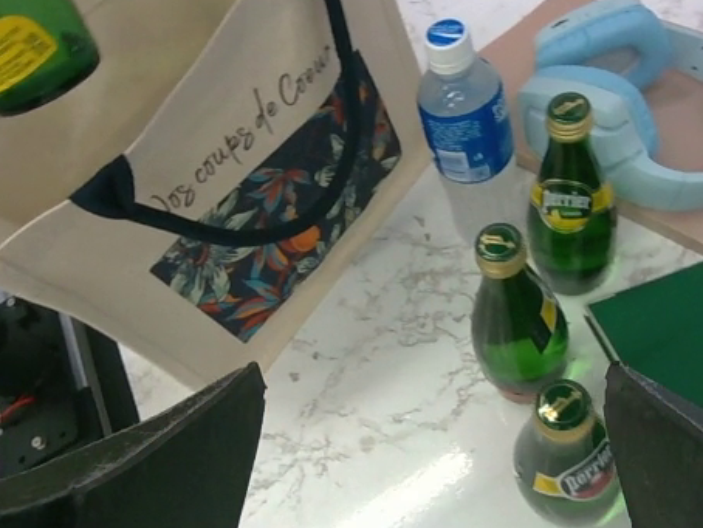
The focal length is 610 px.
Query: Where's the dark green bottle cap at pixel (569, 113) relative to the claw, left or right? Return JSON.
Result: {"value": "right"}
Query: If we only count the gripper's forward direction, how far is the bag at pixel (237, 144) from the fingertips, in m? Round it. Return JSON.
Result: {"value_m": 0.26}
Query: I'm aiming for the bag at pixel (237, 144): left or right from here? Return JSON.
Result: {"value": "left"}
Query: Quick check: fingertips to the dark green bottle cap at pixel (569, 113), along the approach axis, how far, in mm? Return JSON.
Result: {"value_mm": 229}
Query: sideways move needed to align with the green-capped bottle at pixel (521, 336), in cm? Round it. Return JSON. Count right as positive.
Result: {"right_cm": 5}
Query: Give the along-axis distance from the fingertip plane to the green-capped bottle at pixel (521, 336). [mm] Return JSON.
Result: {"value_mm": 143}
